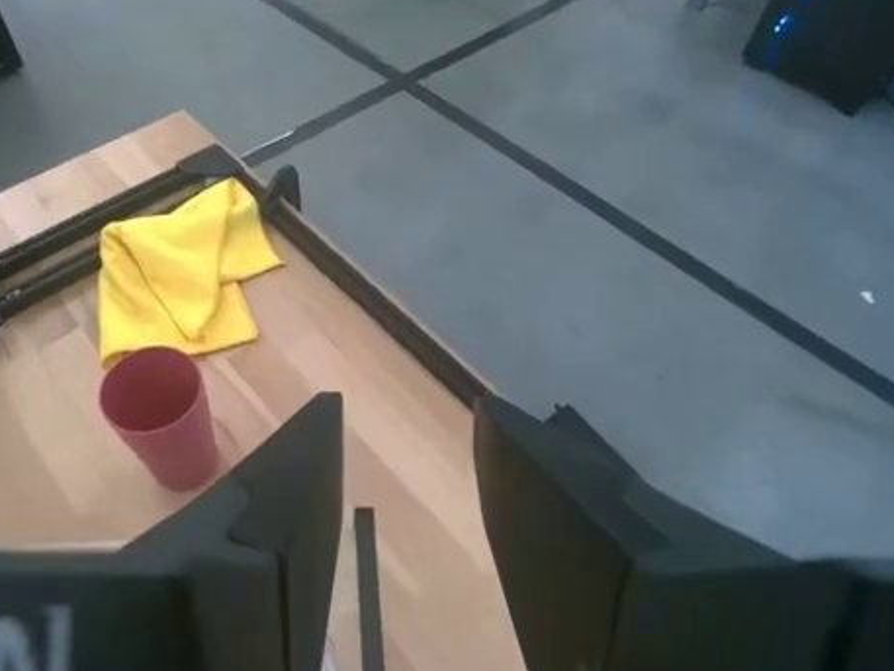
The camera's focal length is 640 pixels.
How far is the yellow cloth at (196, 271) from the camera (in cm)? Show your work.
True size: about 19.0 cm
Edges: (101, 295), (272, 252)
Apparent size = sqrt((272 - 101)^2 + (295 - 252)^2) = 176 px
Distance from the camera = focal length * true size / apparent size = 640 * 19.0 / 176 = 69.1 cm
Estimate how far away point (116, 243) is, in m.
0.680
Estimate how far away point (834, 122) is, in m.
2.502
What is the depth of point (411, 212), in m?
2.153
